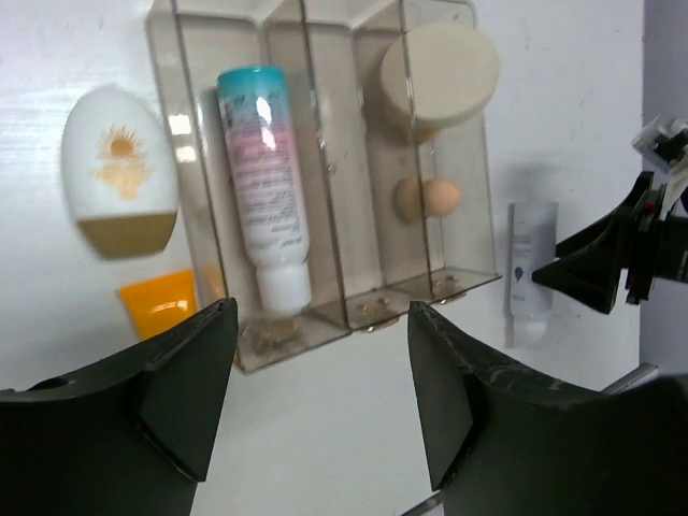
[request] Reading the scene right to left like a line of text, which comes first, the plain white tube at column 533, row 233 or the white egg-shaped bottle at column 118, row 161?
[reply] the plain white tube
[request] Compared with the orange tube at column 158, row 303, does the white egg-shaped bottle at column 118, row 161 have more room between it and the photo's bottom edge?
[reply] yes
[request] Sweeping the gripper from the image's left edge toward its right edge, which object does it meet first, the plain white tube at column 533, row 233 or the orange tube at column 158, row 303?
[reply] the orange tube
